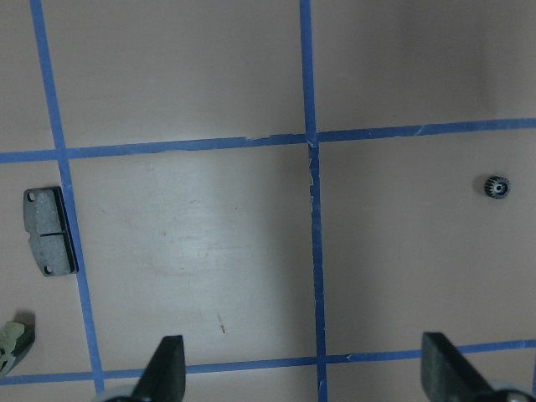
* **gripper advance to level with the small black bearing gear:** 0.233m
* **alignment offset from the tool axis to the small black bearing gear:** right 0.211m, then up 0.048m
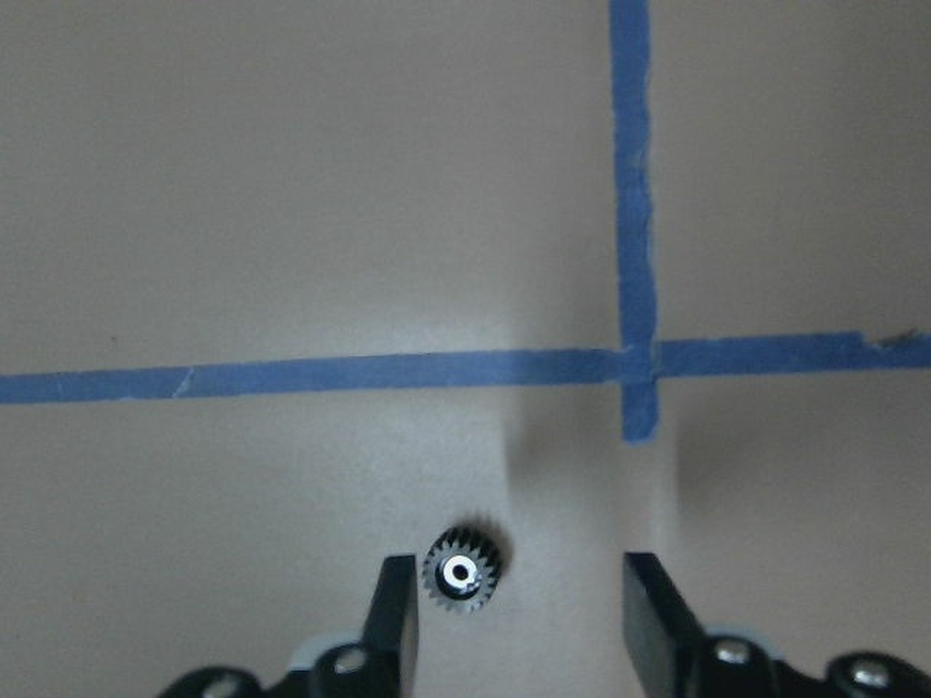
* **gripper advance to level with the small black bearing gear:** 0.033m
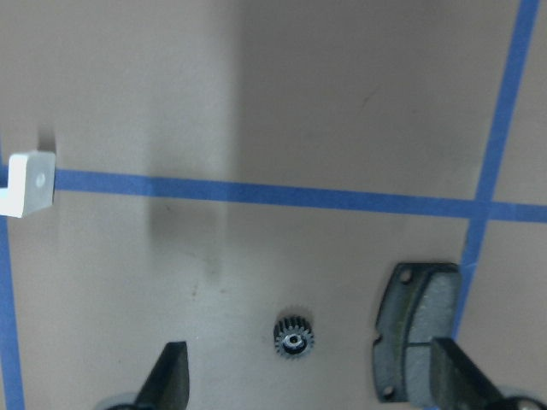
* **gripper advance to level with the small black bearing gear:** 0.051m
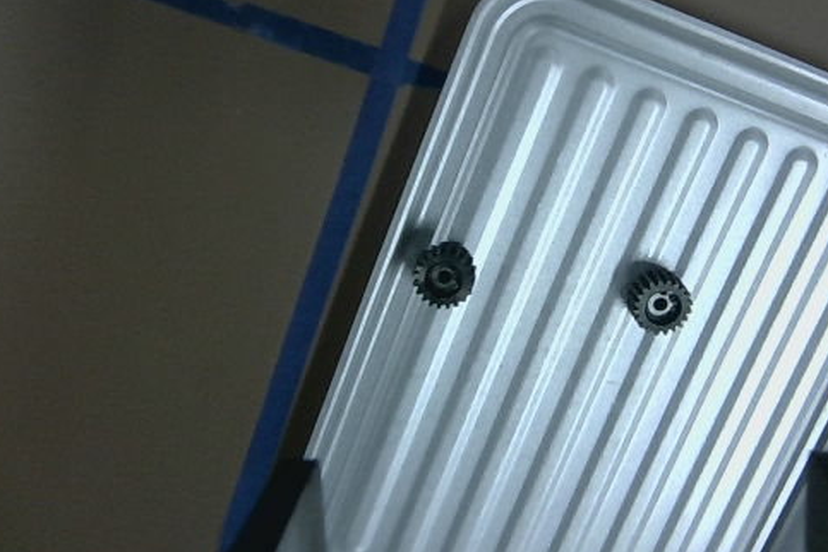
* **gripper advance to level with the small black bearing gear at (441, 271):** 0.098m
